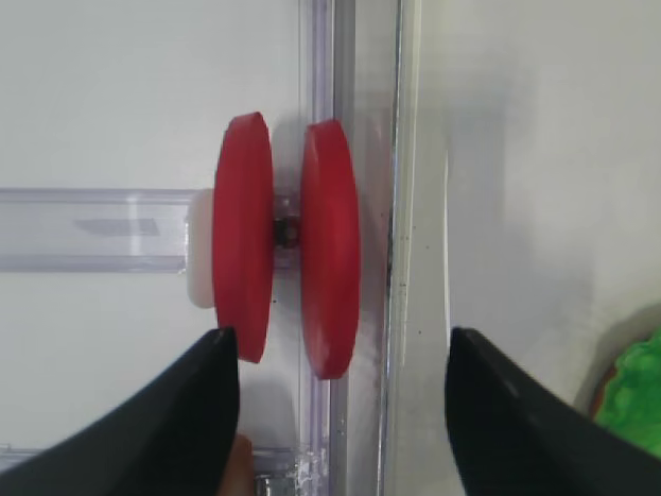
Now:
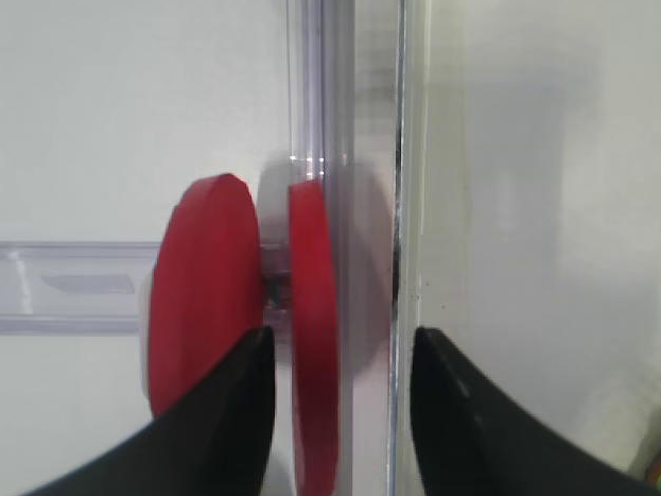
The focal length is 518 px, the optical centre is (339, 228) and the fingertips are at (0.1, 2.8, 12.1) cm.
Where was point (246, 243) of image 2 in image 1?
[266, 185]
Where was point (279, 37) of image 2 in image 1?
[292, 11]
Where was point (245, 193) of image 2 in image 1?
[267, 138]
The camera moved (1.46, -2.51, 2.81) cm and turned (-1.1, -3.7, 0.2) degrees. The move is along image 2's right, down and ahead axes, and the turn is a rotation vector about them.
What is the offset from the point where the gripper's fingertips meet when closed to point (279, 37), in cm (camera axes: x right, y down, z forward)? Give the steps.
In image 1: (292, 11)
Lens distortion: small
Corrected for the turn = (292, 11) rotated by (1.1, 3.7, -0.2) degrees = (325, 0)
Shift in x = 325 - 279 = 46 px
Pixels from centre = 325 - 339 = -14 px
Depth = (focal length * move right - pixels from centre * move ahead) / shift = (518 * 1.46 - (-14) * 2.81) / 46 = (756.28 - (-39.34)) / 46 = 795.62 / 46 = 17.3 cm
Right of the camera = (x - centre x) * depth / focal length = (279 - 339) * 17.3 / 518 = -2.0 cm
Down from the camera = (y - centre y) * depth / focal length = (37 - 228) * 17.3 / 518 = -6.4 cm
Offset = (right, down, depth) - fingertips = (-2.0, -6.4, 17.3) - (0.1, 2.8, 12.1) = (-2.1, -9.2, 5.2) cm
Between the fingers? no
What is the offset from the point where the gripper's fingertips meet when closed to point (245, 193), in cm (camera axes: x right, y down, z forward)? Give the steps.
In image 1: (267, 138)
Lens distortion: small
Corrected for the turn = (267, 138) rotated by (1.1, 3.7, -0.2) degrees = (300, 129)
Shift in y = 129 - 193 = -64 px
Pixels from centre = 129 - 228 = -99 px
Depth = (focal length * move down - pixels from centre * move ahead) / shift = (518 * (-2.51) - (-99) * 2.81) / (-64) = (-1300.18 - (-278.19)) / (-64) = -1021.99 / (-64) = 16.0 cm
Right of the camera = (x - centre x) * depth / focal length = (245 - 339) * 16.0 / 518 = -2.9 cm
Down from the camera = (y - centre y) * depth / focal length = (193 - 228) * 16.0 / 518 = -1.1 cm
Offset = (right, down, depth) - fingertips = (-2.9, -1.1, 16.0) - (0.1, 2.8, 12.1) = (-3.0, -3.9, 3.9) cm
Between the fingers? no
